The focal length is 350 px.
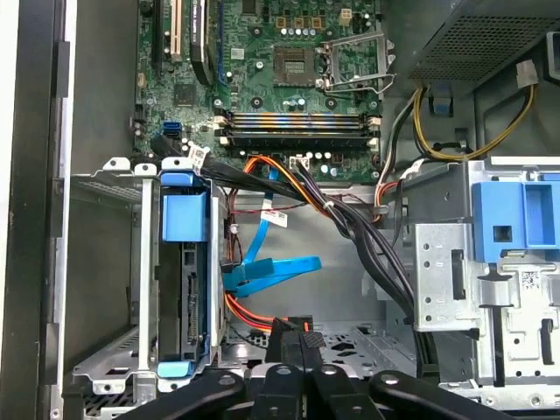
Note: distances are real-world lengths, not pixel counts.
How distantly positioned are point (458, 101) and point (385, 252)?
0.218 m

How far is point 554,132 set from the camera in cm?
25.9

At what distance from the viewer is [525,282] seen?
197 mm

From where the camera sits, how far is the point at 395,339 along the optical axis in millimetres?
315

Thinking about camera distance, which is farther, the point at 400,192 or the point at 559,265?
the point at 400,192

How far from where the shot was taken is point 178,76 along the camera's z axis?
1.131 ft

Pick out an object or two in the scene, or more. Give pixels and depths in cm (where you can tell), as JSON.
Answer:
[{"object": "disk", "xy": [190, 297], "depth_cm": 19.8}, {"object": "blue flat cable", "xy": [270, 271]}]

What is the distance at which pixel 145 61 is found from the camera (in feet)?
1.127

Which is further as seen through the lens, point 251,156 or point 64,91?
point 251,156

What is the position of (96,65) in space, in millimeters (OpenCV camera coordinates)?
(-130, -107, 247)

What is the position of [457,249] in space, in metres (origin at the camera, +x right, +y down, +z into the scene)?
(0.102, 0.020, 0.197)

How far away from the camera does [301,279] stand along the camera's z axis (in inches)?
13.89

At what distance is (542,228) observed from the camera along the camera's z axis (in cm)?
19.5

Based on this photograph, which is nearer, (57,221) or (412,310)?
(57,221)

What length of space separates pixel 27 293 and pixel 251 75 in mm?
270

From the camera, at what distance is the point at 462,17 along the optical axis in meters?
0.235

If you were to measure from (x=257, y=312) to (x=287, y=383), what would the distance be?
251mm

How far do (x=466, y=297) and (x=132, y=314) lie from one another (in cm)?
29.1
